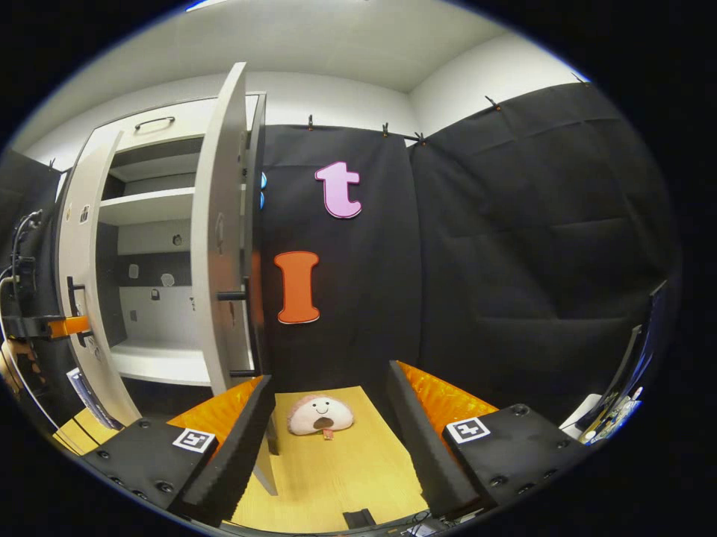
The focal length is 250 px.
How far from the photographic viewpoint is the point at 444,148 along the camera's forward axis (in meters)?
0.972

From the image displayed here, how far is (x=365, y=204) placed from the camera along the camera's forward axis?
983 mm

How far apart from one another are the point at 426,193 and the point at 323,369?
39.90 inches

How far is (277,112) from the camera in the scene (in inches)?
44.52

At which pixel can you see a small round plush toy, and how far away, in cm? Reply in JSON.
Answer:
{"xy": [320, 415], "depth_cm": 58.6}

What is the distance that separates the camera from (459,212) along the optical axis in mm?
955

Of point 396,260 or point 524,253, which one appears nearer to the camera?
point 524,253

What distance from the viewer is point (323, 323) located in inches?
35.83

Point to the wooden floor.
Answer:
(337, 478)

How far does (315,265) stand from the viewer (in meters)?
0.906

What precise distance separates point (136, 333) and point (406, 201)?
4.094ft

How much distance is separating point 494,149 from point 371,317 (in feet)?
3.184

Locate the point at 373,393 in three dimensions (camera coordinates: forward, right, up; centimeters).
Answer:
(96.0, 8.7, -64.6)

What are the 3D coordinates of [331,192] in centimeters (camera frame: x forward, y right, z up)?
(92.9, -10.1, 35.6)

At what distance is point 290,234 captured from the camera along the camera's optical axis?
0.875m

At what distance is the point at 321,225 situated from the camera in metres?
0.915

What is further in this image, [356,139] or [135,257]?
[356,139]

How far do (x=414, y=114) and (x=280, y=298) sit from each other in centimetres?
190.8

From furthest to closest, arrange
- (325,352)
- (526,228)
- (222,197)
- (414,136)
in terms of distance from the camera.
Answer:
(414,136) → (325,352) → (526,228) → (222,197)
